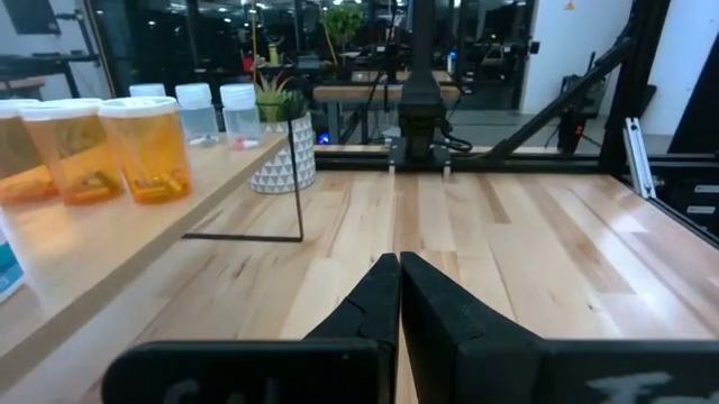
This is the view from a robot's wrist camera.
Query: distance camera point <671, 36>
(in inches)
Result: approximately 126.2in
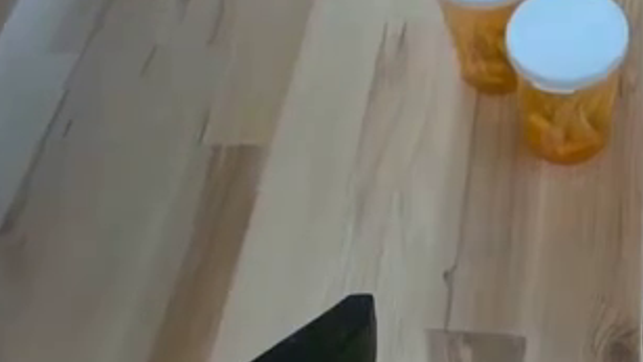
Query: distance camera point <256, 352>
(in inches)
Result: approximately 11.5in
